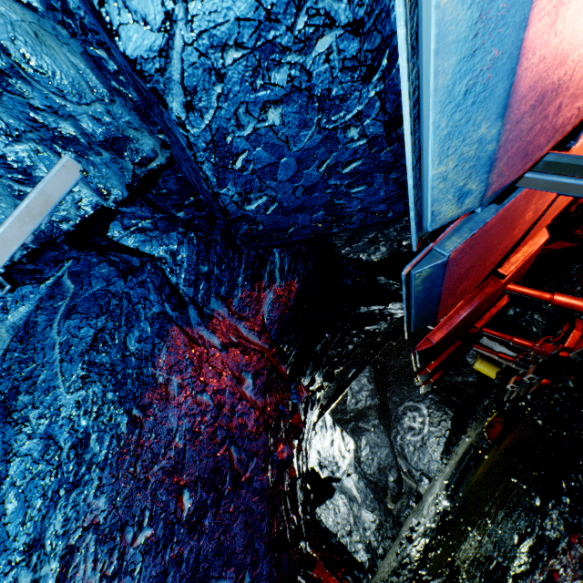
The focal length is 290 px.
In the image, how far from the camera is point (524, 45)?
0.96m

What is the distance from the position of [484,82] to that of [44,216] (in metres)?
2.13

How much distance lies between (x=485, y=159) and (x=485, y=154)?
0.11 feet

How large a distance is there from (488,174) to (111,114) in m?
1.96

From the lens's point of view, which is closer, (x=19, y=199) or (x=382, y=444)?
(x=19, y=199)

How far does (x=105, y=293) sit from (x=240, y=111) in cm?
124

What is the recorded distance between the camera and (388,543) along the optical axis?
1155 centimetres

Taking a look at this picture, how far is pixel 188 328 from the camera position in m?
1.95

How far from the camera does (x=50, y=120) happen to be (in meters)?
1.44

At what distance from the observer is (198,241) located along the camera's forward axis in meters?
2.06

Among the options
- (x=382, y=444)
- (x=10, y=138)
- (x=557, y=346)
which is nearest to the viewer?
(x=10, y=138)

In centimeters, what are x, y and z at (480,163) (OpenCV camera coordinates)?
(88, -60, 136)

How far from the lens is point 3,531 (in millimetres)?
1134

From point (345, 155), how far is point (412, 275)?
1.67 meters

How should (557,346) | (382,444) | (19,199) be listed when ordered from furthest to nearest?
(382,444)
(557,346)
(19,199)

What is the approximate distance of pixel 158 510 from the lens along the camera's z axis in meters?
1.50

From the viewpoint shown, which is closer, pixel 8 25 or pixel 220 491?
pixel 8 25

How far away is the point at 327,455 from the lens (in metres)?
9.76

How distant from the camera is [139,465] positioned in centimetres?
148

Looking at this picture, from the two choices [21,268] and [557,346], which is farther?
[557,346]

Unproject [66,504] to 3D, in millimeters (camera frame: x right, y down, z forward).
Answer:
(-961, 910, 1247)

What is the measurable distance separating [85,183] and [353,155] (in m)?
1.50

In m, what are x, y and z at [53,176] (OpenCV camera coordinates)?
(-1.26, -0.61, 1.54)
